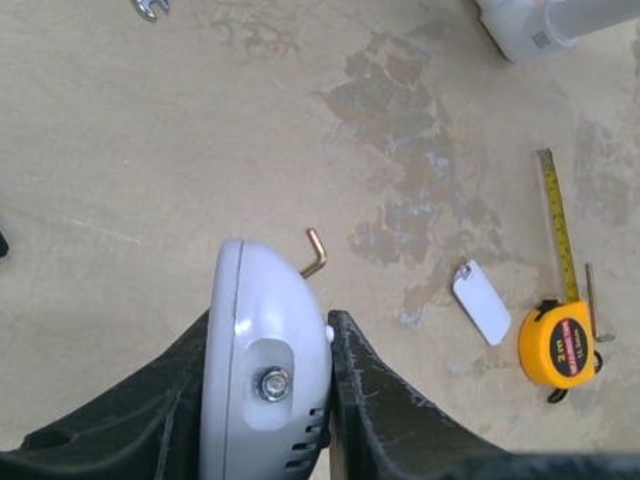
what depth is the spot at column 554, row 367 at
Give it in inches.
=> roughly 16.2 inches
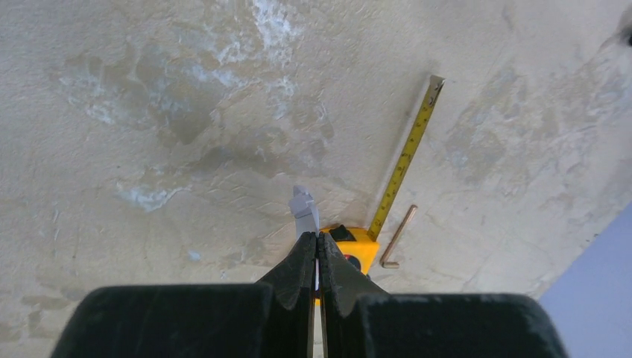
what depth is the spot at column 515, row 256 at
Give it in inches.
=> roughly 14.7 inches
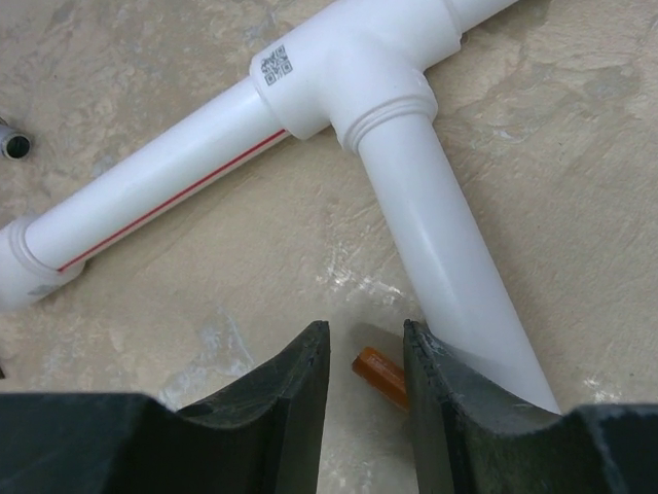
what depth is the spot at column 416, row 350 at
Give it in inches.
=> roughly 4.4 inches
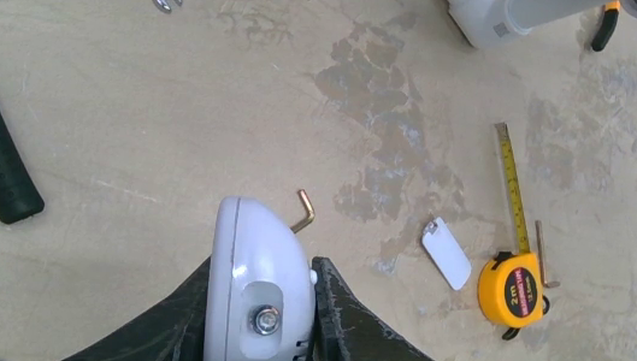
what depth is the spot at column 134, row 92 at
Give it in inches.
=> roughly 11.3 inches
